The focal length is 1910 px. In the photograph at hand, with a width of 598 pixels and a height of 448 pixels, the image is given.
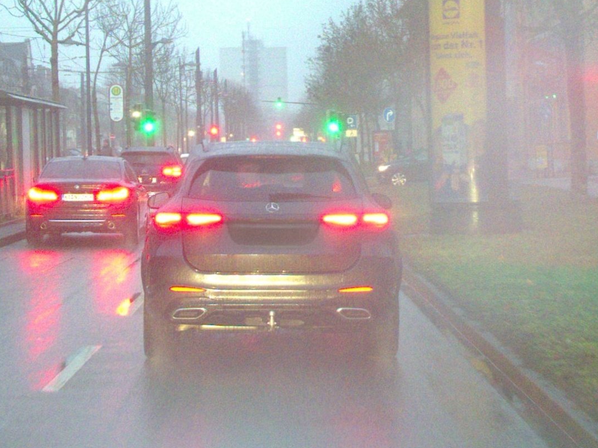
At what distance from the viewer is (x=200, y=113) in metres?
12.9

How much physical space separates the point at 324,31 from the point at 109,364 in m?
2.66

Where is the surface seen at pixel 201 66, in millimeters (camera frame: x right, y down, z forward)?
(-664, -1061, 12916)

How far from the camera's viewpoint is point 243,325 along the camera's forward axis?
13.0 m

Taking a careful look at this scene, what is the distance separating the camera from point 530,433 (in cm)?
1282

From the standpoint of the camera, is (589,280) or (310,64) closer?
(310,64)

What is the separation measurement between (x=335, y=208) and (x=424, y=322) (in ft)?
3.23

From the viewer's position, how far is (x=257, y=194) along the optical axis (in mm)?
12965

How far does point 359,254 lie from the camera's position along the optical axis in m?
13.0

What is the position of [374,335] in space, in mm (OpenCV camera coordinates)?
(506, 748, 12891)

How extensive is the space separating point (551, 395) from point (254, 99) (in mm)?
3049

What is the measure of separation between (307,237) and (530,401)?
1.85 meters

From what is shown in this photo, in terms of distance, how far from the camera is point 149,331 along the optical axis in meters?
12.9

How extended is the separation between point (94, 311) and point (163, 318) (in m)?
0.48

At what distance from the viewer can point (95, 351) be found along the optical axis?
42.5 feet

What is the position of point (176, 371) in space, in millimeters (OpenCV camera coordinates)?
(-826, 982, 12879)

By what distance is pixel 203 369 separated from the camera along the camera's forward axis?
42.2 feet

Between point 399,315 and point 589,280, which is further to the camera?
point 589,280

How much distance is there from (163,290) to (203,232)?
18.6 inches

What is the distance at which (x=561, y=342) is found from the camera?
13798 mm
